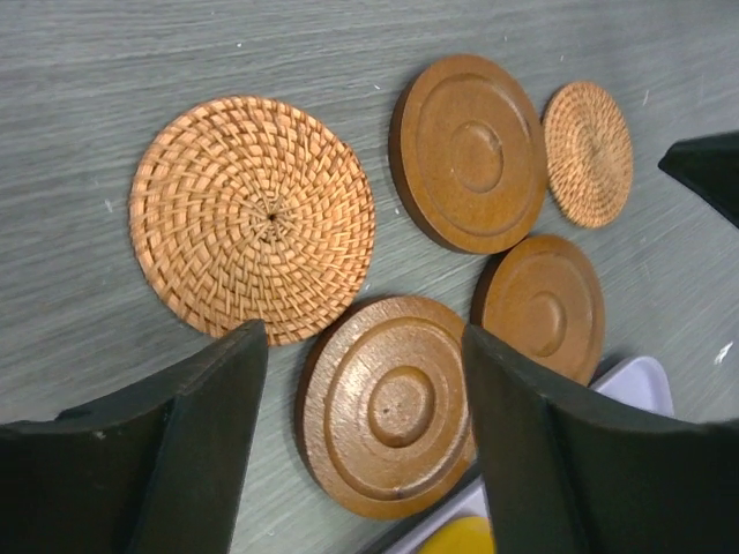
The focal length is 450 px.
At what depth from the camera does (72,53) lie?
0.161m

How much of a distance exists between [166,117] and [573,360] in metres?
0.264

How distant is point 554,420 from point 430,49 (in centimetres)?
22.5

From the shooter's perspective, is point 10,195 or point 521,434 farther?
point 10,195

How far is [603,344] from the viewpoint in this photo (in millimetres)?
322

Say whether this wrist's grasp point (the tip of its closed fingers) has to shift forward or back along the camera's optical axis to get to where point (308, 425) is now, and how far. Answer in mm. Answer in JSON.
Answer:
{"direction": "forward", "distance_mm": 49}

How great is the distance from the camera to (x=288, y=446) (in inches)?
7.98

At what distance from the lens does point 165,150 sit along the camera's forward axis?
0.567 ft

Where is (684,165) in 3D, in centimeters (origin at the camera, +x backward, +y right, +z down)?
(-25.4, 17.8, -6.4)

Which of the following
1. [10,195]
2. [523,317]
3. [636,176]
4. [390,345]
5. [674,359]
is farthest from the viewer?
[674,359]

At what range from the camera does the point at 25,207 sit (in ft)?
0.508

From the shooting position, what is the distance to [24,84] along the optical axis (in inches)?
6.08

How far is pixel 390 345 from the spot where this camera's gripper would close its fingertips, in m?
0.073

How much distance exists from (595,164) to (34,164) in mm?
316

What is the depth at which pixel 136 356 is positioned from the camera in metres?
0.172

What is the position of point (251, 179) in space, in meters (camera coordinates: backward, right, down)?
(-0.190, -0.050, -0.042)

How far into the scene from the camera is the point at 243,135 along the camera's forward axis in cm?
18.8

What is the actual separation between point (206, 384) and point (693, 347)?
434 mm

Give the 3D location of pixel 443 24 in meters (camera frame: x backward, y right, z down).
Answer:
(-0.249, 0.041, -0.141)

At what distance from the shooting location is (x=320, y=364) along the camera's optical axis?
0.656 ft

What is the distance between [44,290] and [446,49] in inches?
8.87

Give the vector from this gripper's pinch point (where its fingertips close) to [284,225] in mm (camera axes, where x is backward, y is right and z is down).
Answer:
(-47, -35, -40)

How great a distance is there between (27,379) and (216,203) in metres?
0.091

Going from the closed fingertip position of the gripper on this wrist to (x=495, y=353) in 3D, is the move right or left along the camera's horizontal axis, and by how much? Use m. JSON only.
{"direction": "right", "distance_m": 0.034}

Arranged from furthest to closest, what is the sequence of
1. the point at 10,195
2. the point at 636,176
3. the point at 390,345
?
1. the point at 636,176
2. the point at 390,345
3. the point at 10,195

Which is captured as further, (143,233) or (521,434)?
(143,233)
